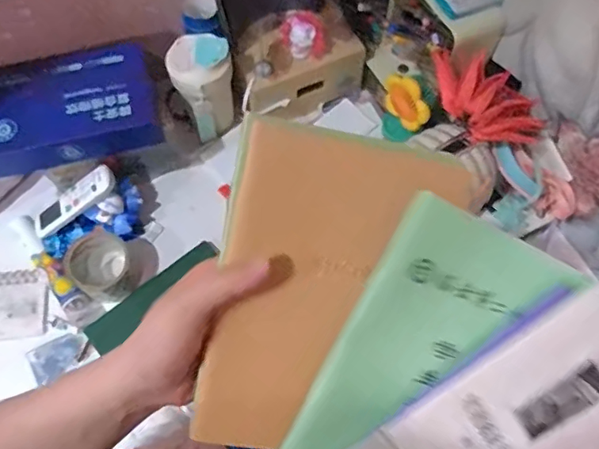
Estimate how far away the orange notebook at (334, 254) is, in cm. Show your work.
Edge pixels: (340, 131), (275, 448)
Physical span parallel to the image plane: about 20.9 cm
Span in the image = sqrt((340 - 275)^2 + (448 - 131)^2) = 324 px
Focal length: about 520 px
Distance from the camera = focal length * physical span / span in the image = 520 * 20.9 / 324 = 33.5 cm
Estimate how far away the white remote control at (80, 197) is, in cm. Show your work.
Edge pixels: (36, 232), (113, 174)
Physical span parallel to the image plane: about 13.8 cm
Span in the image = sqrt((113 - 36)^2 + (232 - 174)^2) = 96 px
Distance from the camera = focal length * physical span / span in the image = 520 * 13.8 / 96 = 74.8 cm
